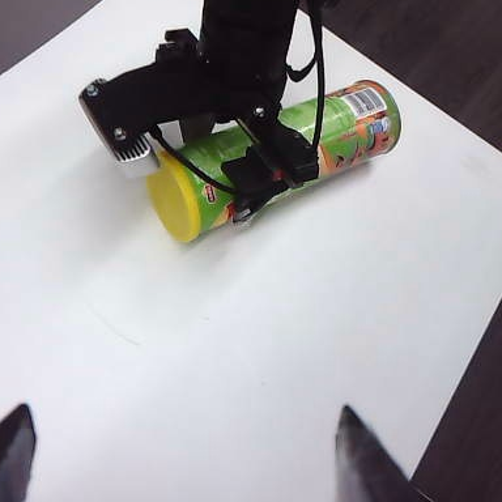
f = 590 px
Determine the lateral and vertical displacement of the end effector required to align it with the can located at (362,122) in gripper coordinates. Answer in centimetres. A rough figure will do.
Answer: Right: 10 cm / down: 10 cm
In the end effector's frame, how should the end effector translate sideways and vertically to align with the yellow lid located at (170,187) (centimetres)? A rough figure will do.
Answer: Left: 4 cm / down: 12 cm
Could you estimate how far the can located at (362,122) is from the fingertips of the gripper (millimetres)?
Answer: Around 403 mm
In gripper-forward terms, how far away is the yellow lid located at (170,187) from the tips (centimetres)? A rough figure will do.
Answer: Around 29 cm
